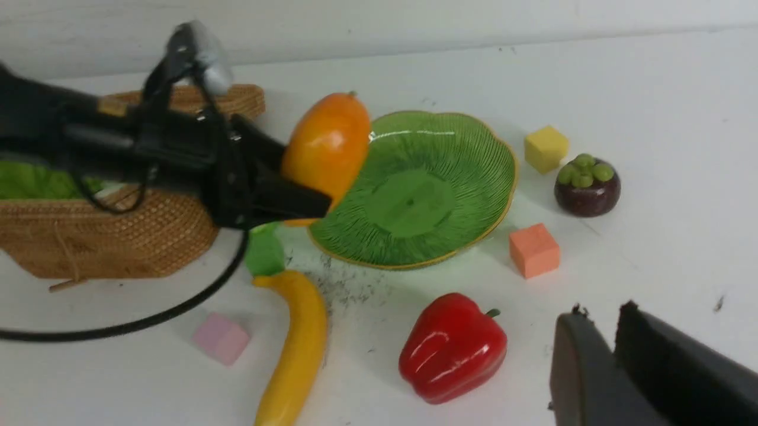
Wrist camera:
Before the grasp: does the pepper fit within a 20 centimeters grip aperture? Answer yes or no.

Yes

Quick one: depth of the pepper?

42.9 centimeters

